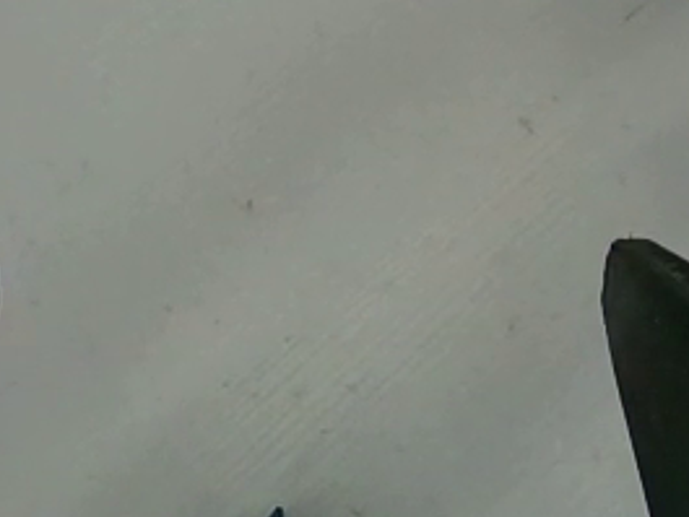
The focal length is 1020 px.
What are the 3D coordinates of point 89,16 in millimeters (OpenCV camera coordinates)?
(-94, -89, 365)

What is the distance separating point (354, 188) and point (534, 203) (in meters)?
0.062

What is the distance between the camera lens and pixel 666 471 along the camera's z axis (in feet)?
0.422

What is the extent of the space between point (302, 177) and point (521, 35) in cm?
9.8

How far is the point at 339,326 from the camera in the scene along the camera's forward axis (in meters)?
0.336

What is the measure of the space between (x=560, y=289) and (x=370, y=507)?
9.4cm

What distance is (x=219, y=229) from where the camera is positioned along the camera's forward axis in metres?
0.344

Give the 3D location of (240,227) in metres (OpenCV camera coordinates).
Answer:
(-0.035, -0.011, 0.344)

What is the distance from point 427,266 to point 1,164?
15.0cm

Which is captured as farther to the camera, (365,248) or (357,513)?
(365,248)

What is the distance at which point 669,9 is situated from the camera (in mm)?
373

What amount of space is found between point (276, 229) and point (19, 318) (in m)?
0.089

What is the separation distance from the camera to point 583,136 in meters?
0.357

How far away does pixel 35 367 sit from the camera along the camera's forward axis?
0.329 meters

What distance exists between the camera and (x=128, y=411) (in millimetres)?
326

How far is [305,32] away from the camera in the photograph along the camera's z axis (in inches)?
14.38

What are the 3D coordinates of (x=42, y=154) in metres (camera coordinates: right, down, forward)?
(-0.105, -0.036, 0.349)

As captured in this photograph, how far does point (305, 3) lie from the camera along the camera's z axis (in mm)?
369
